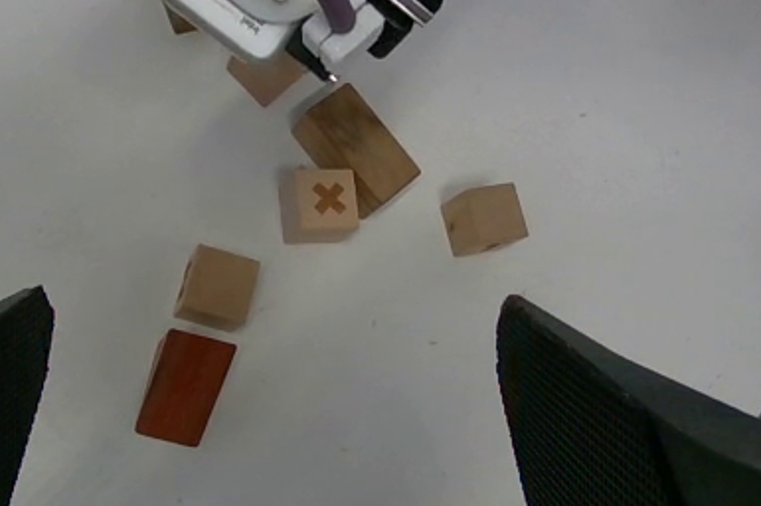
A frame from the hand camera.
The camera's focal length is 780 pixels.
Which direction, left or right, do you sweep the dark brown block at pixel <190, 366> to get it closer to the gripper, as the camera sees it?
right
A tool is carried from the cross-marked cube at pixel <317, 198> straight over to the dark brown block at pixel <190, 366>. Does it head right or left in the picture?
left
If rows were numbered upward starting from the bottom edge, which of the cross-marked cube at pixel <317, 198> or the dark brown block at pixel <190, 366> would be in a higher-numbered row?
the cross-marked cube
